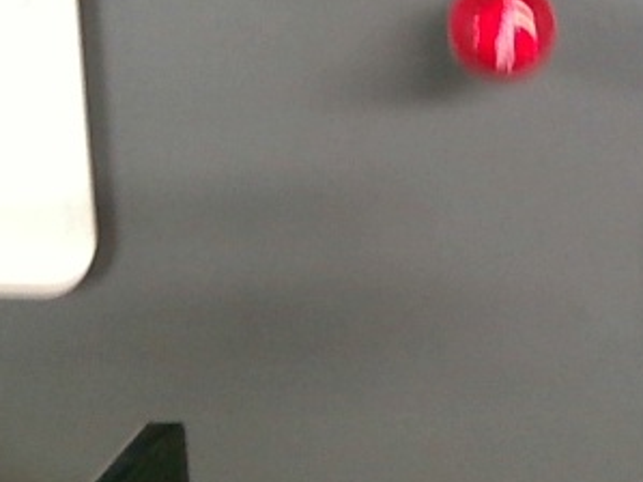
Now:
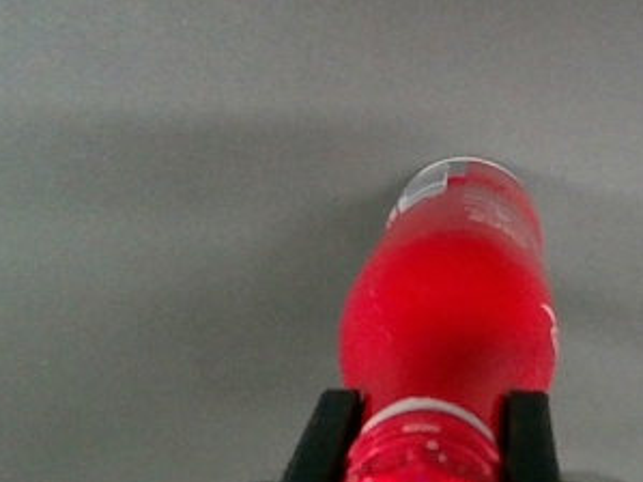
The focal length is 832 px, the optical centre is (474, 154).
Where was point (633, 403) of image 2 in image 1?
[591, 121]
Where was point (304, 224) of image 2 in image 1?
[388, 22]
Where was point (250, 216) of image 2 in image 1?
[355, 19]
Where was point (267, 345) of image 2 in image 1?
[369, 99]
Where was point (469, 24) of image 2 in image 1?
out of view
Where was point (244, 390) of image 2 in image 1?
[356, 128]
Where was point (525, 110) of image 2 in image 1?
out of view
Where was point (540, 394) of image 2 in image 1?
on the gripper
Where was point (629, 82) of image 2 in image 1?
out of view
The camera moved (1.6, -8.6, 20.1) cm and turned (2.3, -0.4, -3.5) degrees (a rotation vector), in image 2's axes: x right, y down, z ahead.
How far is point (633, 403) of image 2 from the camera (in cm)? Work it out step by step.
Same point in image 1: (591, 121)
Lens distortion: small
Without the rotation = (591, 121) rotated by (-2.3, 0.4, 3.5) degrees = (598, 162)
Shift in y = 162 - 403 = -241 px
Pixels from centre = 162 - 154 = 8 px
Depth = (focal length * move down - pixels from centre * move ahead) / shift = (832 * (-8.6) - 8 * 20.1) / (-241) = (-7155.2 - 160.8) / (-241) = -7316 / (-241) = 30.4 cm
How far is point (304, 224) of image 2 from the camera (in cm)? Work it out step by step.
Same point in image 1: (388, 22)
Lens distortion: small
Without the rotation = (388, 22) rotated by (-2.3, 0.4, 3.5) degrees = (401, 51)
Shift in y = 51 - 224 = -173 px
Pixels from centre = 51 - 154 = -103 px
Depth = (focal length * move down - pixels from centre * move ahead) / shift = (832 * (-8.6) - (-103) * 20.1) / (-173) = (-7155.2 - (-2070.3)) / (-173) = -5084.9 / (-173) = 29.4 cm
